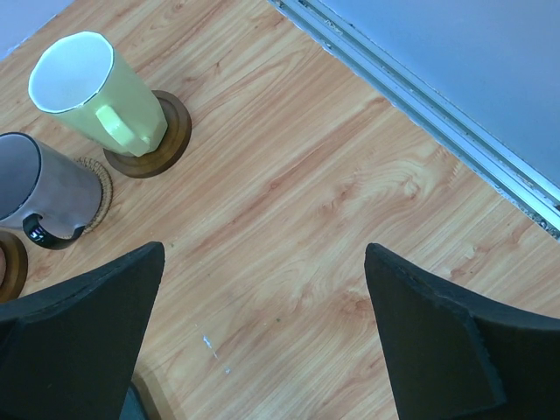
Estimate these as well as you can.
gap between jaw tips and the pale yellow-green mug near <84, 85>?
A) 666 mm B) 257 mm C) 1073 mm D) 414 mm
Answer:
B
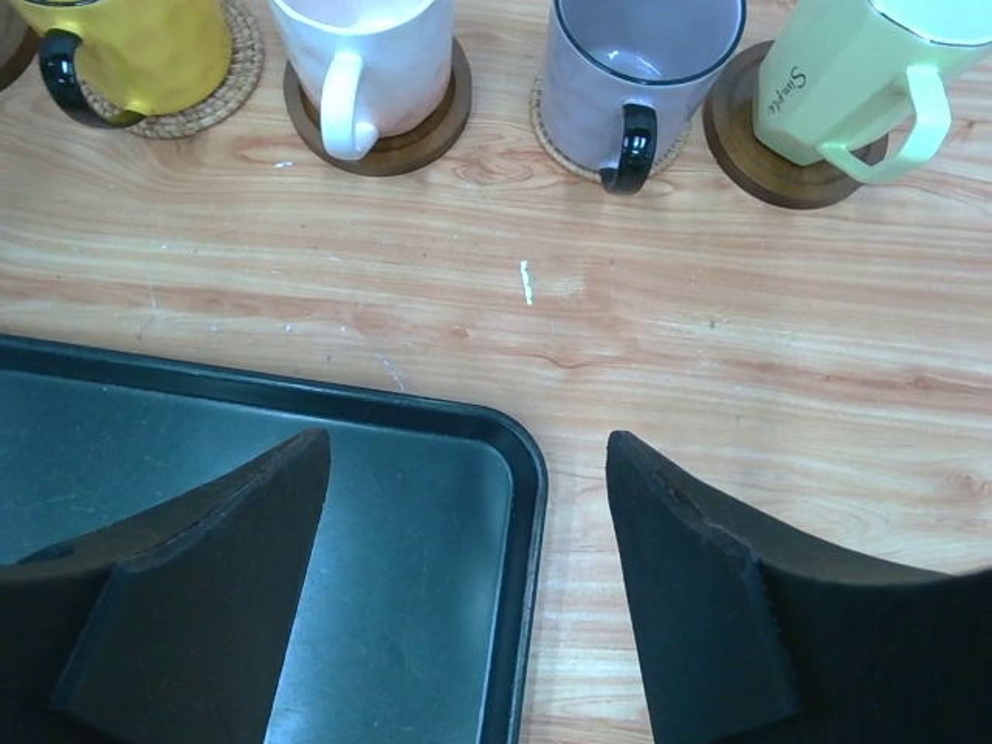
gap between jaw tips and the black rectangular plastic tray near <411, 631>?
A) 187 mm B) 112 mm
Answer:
A
